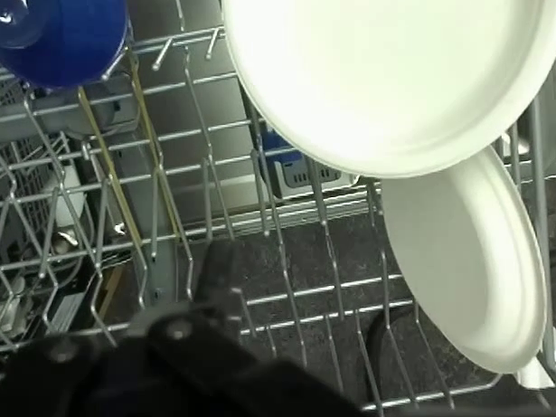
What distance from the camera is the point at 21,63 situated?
1.114 ft

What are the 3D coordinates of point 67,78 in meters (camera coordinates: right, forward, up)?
(-0.111, 0.347, 0.069)

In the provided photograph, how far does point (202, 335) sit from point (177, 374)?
1.1cm

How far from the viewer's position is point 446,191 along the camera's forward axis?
1.148 ft

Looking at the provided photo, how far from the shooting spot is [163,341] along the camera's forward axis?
11.3 cm

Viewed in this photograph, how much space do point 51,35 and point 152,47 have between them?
7.9cm

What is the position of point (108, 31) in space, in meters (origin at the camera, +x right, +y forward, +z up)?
(-0.090, 0.352, 0.095)

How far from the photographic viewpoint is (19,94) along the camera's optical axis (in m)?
0.431

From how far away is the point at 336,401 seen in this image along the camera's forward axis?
0.092 m

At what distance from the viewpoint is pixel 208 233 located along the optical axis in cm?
48.4

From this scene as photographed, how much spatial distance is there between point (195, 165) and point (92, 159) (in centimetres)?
7.1

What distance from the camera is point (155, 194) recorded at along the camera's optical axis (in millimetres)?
473

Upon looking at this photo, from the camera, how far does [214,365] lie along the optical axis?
0.347 feet

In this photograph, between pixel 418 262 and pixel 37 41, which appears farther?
pixel 418 262

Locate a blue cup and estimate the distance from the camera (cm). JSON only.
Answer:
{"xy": [51, 12], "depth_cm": 34.0}

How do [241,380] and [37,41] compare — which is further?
[37,41]

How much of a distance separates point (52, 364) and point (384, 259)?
14.01 inches
